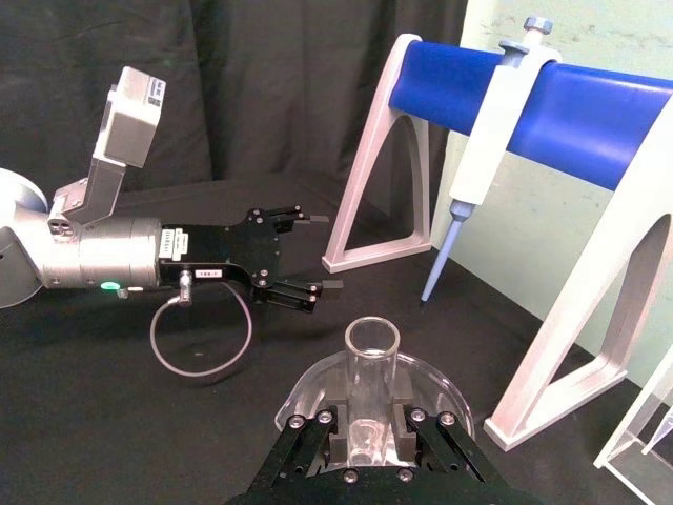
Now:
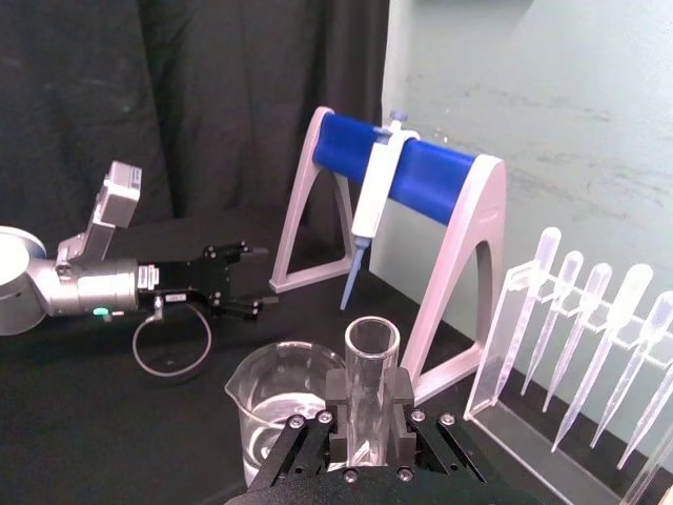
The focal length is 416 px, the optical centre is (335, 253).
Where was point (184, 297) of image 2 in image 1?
[220, 273]
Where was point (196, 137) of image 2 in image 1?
[240, 85]
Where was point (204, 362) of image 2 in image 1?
[241, 360]
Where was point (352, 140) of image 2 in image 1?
[451, 72]
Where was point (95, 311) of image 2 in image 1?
[103, 285]
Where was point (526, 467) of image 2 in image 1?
out of view
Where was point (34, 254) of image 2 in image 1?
[28, 205]
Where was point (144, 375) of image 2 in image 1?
[164, 371]
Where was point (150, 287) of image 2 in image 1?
[176, 258]
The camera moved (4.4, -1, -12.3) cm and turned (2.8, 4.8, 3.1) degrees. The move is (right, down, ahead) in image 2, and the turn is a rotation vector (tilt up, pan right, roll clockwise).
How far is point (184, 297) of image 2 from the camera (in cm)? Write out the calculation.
Same point in image 1: (220, 273)
Lens distortion: small
Corrected for the turn = (220, 273) rotated by (-2.8, -4.8, -3.1) degrees = (183, 302)
Disparity in y = 302 − 297 = 5 px, too small to triangulate
Depth by eye ≈ 45.0 cm
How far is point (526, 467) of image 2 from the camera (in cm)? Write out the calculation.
Same point in image 1: out of view, so can't triangulate
Depth by eye ≈ 40.1 cm
